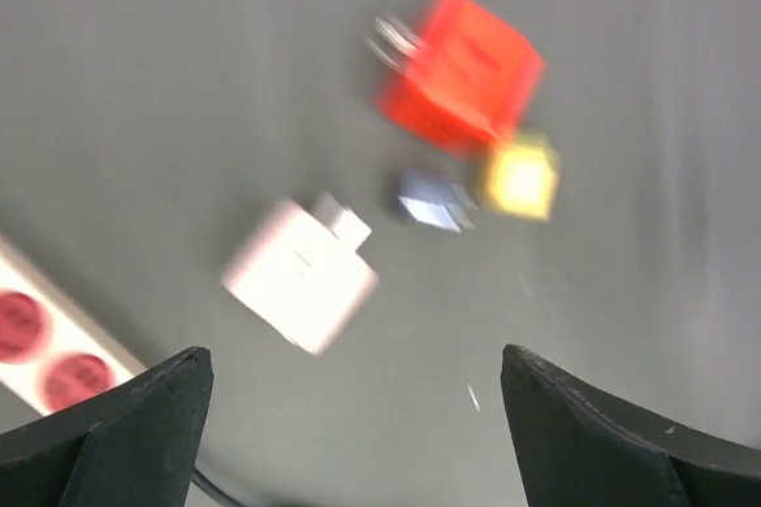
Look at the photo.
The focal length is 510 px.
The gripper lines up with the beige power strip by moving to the left.
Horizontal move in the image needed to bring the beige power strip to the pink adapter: right.
